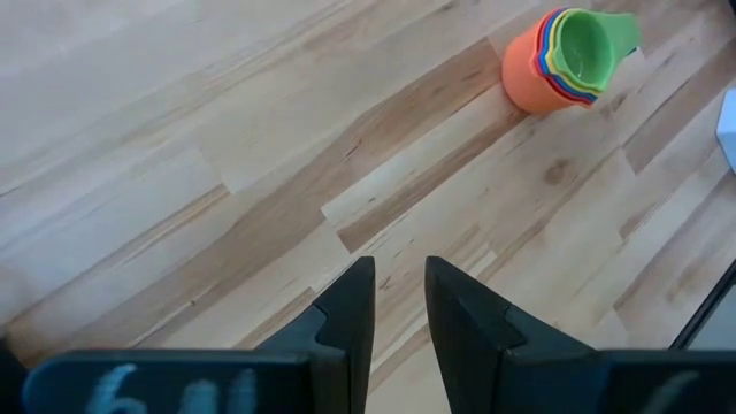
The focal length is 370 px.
Q1. Is the target, the orange cup, left or right of where the fingers are? Reply in plain English.
A1. Confirmed: right.

Q2. In camera terms, does the TCP go up or down to point at the orange cup? Reply in plain English.
A2. I'd say up.

Q3. How far forward until the jaws are level with the orange cup? Reply in plain English.
A3. It's 25.0 centimeters.

